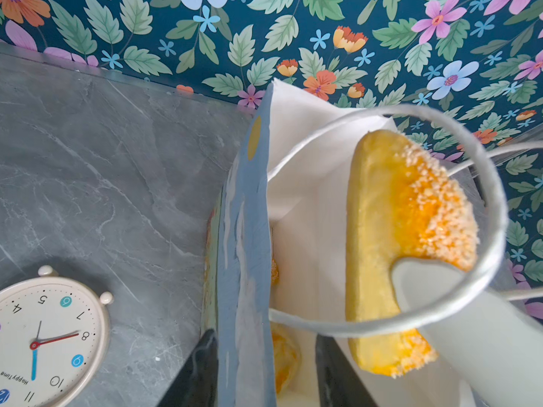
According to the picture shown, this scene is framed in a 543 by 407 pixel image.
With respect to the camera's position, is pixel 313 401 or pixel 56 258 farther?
pixel 56 258

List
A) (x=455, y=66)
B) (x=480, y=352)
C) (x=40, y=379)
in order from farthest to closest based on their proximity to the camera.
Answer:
1. (x=455, y=66)
2. (x=40, y=379)
3. (x=480, y=352)

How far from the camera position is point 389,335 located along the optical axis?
11.4 cm

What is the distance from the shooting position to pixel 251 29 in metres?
0.406

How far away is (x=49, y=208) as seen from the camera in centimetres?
32.4

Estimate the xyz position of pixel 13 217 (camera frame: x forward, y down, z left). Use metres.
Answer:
(0.307, 0.016, 0.316)

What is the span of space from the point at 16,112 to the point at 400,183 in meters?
0.497

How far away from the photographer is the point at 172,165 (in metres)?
0.409

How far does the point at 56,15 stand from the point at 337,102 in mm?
501

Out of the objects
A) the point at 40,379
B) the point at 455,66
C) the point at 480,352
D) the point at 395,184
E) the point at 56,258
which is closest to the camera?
the point at 480,352

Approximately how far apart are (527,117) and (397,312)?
801 millimetres

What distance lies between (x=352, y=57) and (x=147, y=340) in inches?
20.74

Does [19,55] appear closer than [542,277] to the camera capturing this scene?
Yes

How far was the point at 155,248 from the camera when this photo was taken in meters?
0.354

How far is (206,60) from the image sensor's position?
44.7cm

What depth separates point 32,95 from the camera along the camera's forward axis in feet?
1.211

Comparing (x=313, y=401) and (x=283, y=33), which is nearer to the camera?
(x=313, y=401)

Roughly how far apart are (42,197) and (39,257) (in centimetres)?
7.5

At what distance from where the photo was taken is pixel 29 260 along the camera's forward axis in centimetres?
29.7

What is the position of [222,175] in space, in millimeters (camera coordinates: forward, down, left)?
(435, -45, 85)

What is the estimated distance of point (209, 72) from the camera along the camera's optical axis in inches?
18.45

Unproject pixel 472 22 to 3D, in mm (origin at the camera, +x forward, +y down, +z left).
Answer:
(416, -280, -333)

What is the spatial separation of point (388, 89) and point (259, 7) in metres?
0.304
